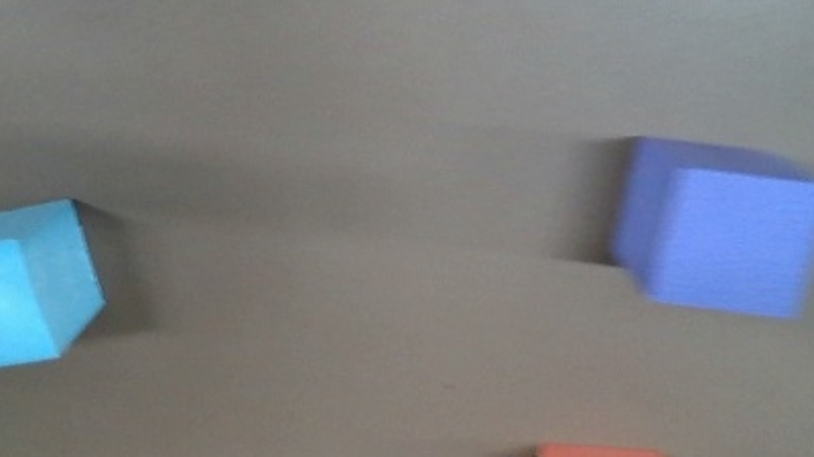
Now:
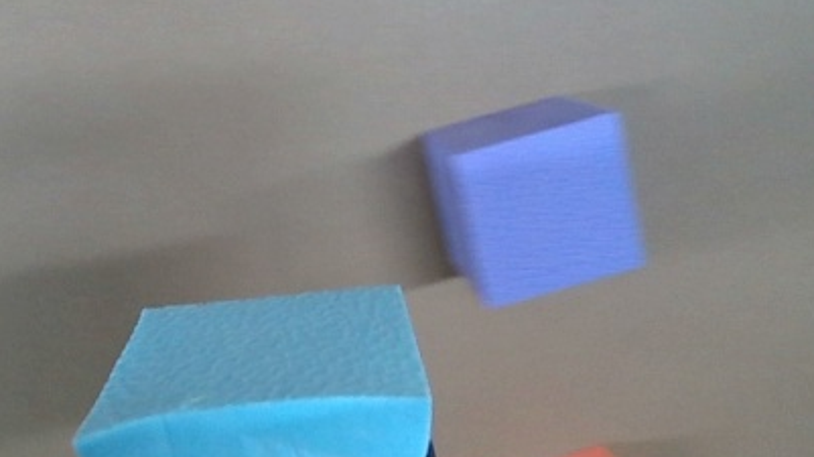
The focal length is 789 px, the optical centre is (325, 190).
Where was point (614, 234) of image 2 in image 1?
[780, 284]
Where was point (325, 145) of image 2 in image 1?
[554, 113]
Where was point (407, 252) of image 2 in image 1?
[578, 229]
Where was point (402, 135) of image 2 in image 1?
[623, 131]
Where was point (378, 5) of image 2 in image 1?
[654, 14]
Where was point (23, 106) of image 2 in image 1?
out of view
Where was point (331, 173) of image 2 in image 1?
[548, 138]
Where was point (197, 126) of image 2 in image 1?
[457, 55]
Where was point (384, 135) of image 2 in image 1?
[607, 124]
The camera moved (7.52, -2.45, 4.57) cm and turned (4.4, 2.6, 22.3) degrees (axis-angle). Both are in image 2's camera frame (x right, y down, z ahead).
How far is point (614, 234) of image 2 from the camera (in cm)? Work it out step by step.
Same point in image 1: (780, 284)
Lens distortion: small
Without the rotation = (780, 284) rotated by (-4.4, -2.6, -22.3) degrees = (749, 171)
Shift in x = 749 - 614 = 135 px
Pixels from centre = 749 - 325 = 424 px
Depth = (focal length · move right - pixels from centre · move ahead) / shift = (789 · 7.52 - 424 · 4.57) / 135 = (5933.28 - 1937.68) / 135 = 3995.6 / 135 = 29.6 cm
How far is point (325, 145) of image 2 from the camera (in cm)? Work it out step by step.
Same point in image 1: (554, 113)
Lens distortion: small
Without the rotation = (554, 113) rotated by (-4.4, -2.6, -22.3) degrees = (481, 100)
Shift in x = 481 - 325 = 156 px
Pixels from centre = 481 - 325 = 156 px
Depth = (focal length · move right - pixels from centre · move ahead) / shift = (789 · 7.52 - 156 · 4.57) / 156 = (5933.28 - 712.92) / 156 = 5220.36 / 156 = 33.5 cm
